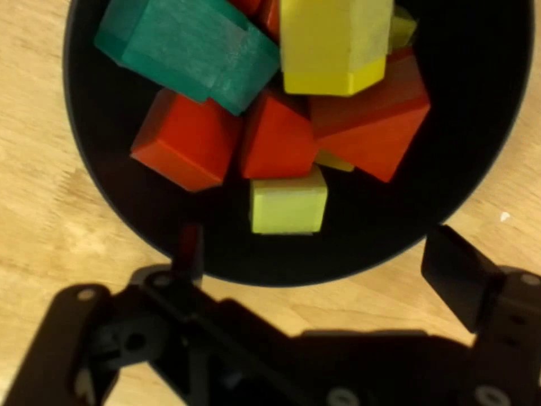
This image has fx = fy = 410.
true distance the yellow block at (317, 39) to the green block at (190, 47): 4.9 centimeters
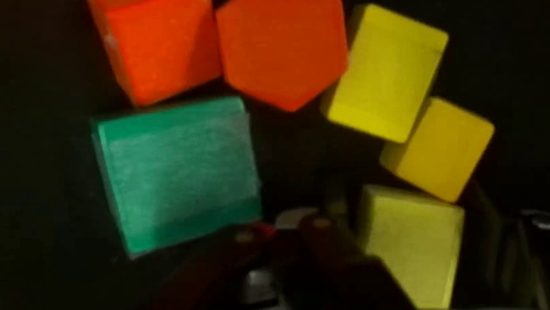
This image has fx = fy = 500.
true distance the green block at (182, 176) to the red hexagonal block at (285, 40): 4.7 centimeters
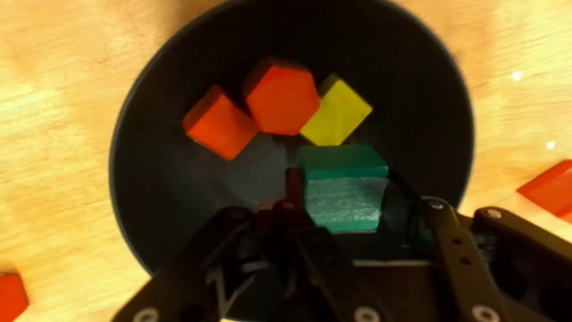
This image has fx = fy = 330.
true distance the yellow block at (338, 113) to the green block at (346, 203): 5.2 centimeters
